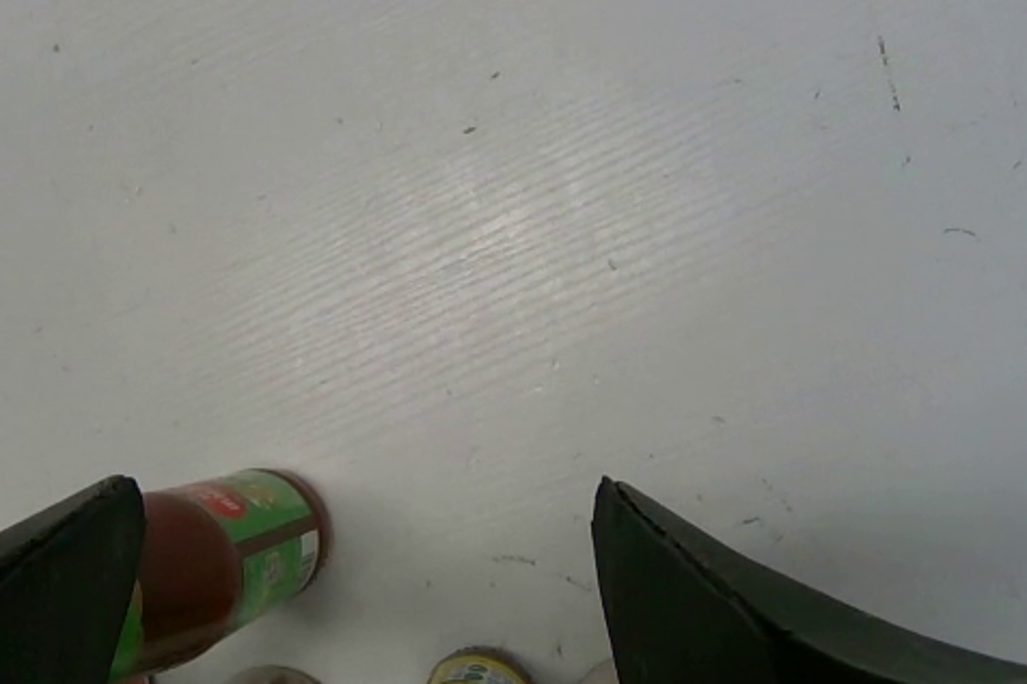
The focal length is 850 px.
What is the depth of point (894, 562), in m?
0.284
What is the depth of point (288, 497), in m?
0.310
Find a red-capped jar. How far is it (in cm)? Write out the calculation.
Pixel: (236, 544)
Edge pixels: (195, 484), (229, 633)
Apparent size = √((229 − 195)² + (633 − 484)²) = 153 px
Actual size ≈ 4.8 cm
Distance = focal length × actual size / apparent size = 850 × 4.8 / 153 = 26.7 cm
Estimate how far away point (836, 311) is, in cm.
28.7
